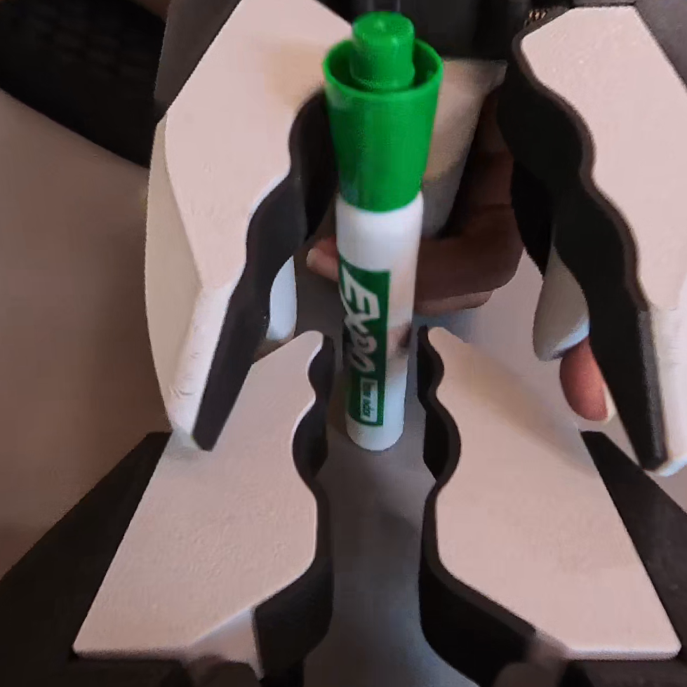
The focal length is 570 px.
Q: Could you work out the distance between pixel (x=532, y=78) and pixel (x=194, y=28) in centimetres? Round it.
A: 6
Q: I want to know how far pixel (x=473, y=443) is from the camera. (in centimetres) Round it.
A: 9
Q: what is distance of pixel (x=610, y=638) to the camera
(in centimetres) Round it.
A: 6
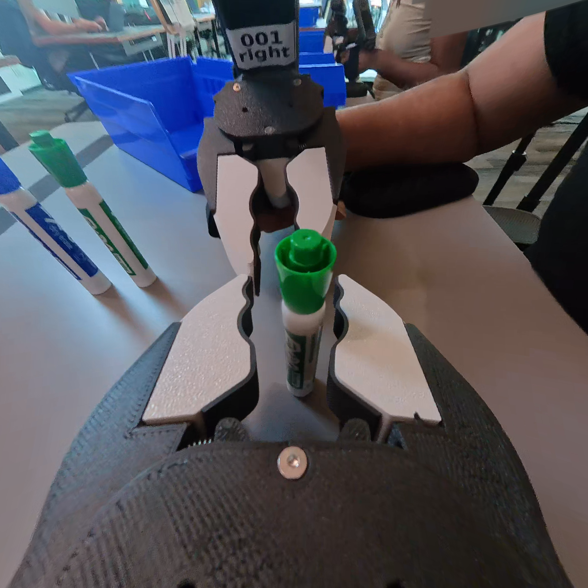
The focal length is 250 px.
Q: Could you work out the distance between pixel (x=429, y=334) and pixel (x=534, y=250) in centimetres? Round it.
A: 15
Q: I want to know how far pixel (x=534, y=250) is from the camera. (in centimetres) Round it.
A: 23
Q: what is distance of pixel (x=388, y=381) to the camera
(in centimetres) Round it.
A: 7
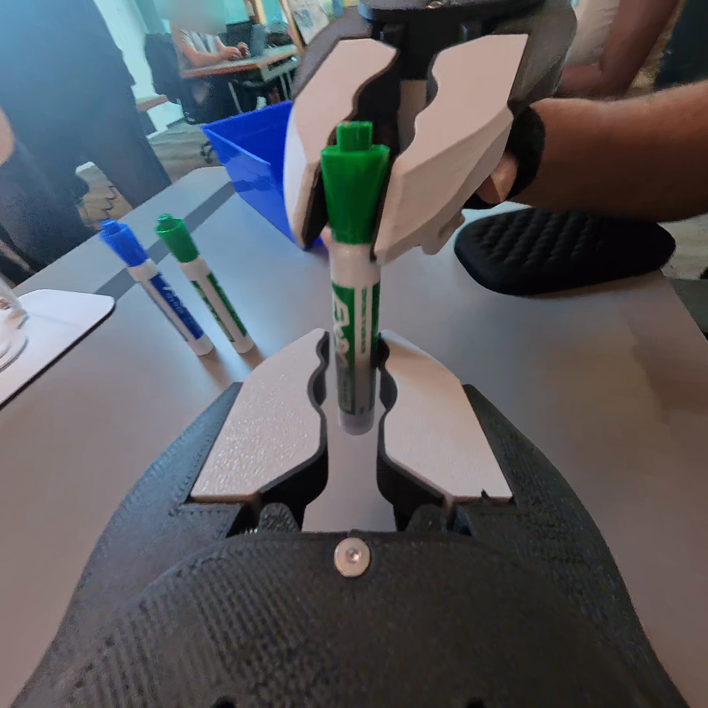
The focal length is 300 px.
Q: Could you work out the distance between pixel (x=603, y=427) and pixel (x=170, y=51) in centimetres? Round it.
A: 427
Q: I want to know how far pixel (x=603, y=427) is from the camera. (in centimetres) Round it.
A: 19
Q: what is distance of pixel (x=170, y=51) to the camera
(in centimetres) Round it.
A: 276
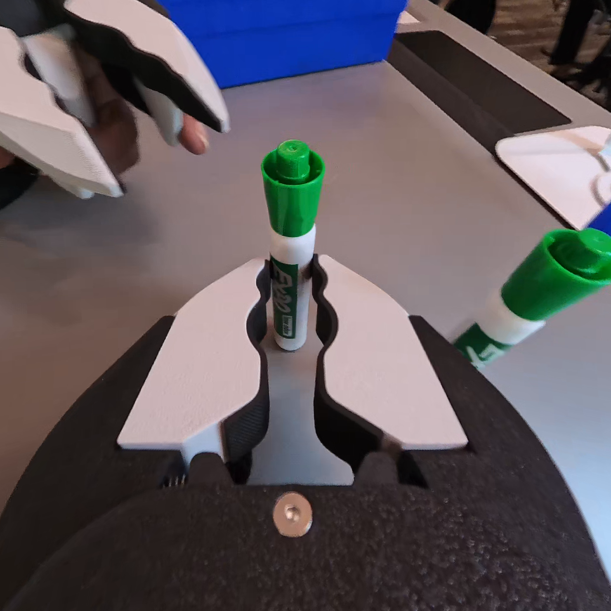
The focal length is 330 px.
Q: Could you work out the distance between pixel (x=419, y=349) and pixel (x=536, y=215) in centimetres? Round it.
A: 26
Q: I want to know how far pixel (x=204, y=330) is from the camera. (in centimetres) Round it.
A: 9
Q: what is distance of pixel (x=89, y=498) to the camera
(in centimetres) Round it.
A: 6
